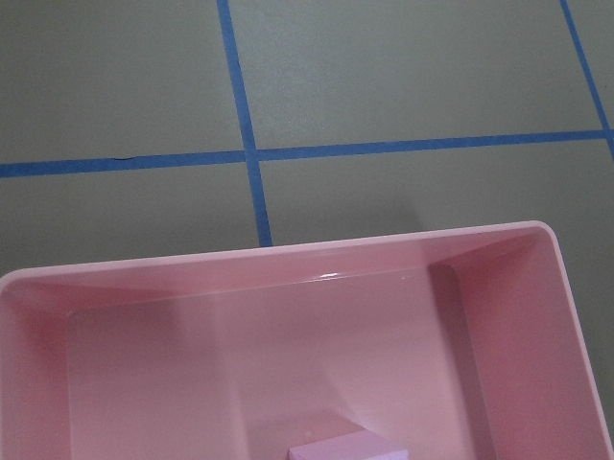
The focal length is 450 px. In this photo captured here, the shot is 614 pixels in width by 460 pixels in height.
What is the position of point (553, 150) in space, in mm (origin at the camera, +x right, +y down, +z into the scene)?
(252, -83, 454)

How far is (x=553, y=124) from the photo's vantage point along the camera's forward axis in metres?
0.463

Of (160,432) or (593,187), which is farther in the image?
(593,187)

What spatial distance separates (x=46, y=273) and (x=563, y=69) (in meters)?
0.528

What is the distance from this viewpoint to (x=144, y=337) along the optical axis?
0.304 meters

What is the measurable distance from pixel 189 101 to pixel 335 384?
24.9cm

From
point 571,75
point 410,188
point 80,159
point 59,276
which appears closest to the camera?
point 59,276

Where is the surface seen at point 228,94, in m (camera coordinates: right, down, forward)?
(-0.065, -0.114, 0.368)

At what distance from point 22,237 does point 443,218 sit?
13.01 inches

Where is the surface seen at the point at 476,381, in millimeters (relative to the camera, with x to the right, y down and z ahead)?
(139, 123, 365)

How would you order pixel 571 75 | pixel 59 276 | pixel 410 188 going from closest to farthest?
pixel 59 276 → pixel 410 188 → pixel 571 75

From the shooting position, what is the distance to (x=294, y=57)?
0.394 meters

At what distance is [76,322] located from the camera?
11.61 inches

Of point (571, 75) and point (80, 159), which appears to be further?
point (571, 75)

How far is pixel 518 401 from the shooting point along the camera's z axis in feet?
1.091

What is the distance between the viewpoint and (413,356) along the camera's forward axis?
0.355 m

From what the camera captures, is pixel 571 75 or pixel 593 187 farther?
pixel 571 75

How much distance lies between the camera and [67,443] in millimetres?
274

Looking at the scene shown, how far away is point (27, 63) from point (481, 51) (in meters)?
0.412

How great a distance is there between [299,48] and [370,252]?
0.707 ft

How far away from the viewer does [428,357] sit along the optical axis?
0.358m

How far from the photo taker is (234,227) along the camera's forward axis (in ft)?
1.127

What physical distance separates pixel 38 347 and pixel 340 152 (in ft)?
0.856
